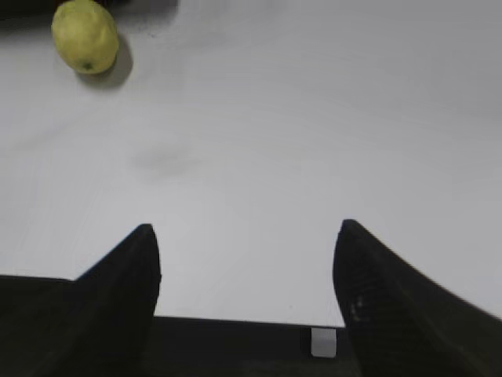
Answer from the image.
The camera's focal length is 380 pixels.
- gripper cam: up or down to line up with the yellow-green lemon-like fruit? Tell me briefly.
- Up, in the camera frame.
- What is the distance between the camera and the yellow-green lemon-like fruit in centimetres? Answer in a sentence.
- It's 36.9 cm away.
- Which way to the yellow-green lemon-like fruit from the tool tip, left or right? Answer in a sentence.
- For the yellow-green lemon-like fruit, it's left.
